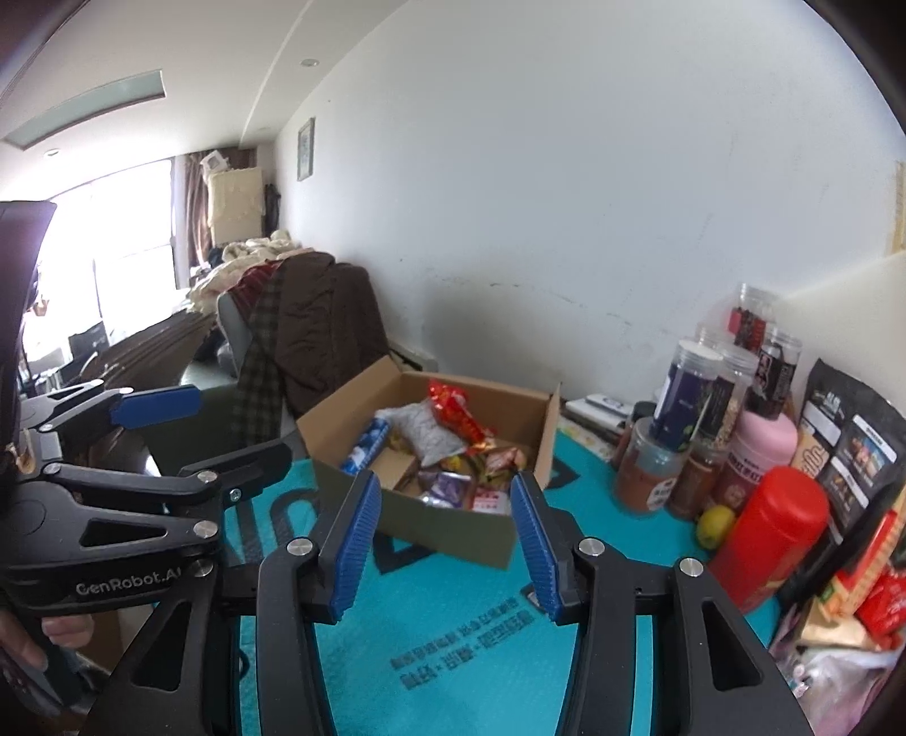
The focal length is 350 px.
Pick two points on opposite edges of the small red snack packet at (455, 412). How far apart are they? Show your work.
Real size ≈ 10.5 cm
Opposite edges: (433, 379), (476, 444)
Size in the image = √((476 - 433)² + (444 - 379)²) = 78 px
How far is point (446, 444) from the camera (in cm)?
43.9
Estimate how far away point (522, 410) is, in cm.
49.5
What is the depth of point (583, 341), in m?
0.623
